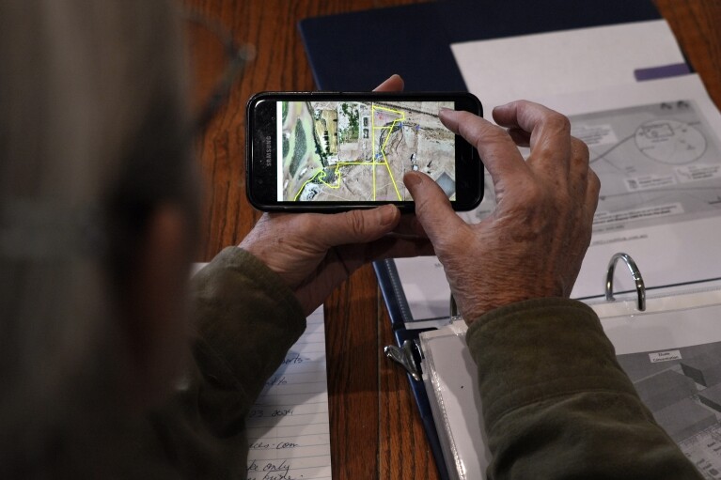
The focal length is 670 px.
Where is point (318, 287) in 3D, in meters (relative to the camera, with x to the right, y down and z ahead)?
(-0.04, 0.05, 0.66)

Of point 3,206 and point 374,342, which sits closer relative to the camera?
point 3,206

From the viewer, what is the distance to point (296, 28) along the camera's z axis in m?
0.94

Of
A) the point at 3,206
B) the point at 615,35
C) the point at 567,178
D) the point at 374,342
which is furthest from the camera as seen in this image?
the point at 615,35

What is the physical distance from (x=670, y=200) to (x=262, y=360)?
51cm

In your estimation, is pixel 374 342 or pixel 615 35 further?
pixel 615 35

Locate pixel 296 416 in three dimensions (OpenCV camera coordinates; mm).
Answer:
(-58, 160, 612)

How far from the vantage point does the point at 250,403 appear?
57 centimetres

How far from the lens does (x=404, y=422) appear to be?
62 centimetres

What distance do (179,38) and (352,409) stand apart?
411 millimetres

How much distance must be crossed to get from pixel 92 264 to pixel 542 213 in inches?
14.0

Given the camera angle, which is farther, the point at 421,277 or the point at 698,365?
the point at 421,277

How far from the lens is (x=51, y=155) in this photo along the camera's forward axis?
0.86 ft

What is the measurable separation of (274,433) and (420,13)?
626mm

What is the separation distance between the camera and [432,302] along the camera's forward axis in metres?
0.70

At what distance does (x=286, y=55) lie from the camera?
35.9 inches

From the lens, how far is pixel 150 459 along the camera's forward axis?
426mm

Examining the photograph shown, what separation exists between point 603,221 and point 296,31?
48cm

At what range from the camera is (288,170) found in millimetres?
614

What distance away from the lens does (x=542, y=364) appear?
456mm

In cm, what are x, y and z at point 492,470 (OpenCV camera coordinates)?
(9, 16, 47)

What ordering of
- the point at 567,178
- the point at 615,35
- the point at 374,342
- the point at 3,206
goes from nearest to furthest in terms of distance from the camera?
the point at 3,206
the point at 567,178
the point at 374,342
the point at 615,35

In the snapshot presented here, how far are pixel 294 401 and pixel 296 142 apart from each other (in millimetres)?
239
